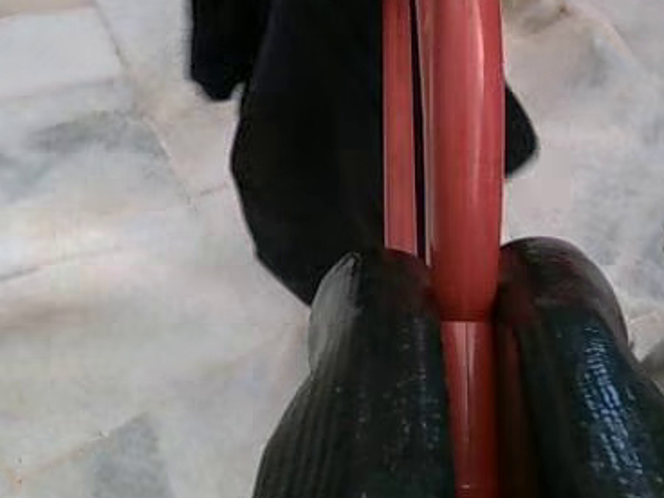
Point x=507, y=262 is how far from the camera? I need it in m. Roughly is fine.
0.09 m
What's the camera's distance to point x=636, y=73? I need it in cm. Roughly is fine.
98 cm
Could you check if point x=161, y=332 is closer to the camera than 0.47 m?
no
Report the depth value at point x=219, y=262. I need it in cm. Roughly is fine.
81 cm
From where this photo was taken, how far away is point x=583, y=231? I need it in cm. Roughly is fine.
87 cm
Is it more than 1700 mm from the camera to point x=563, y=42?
no
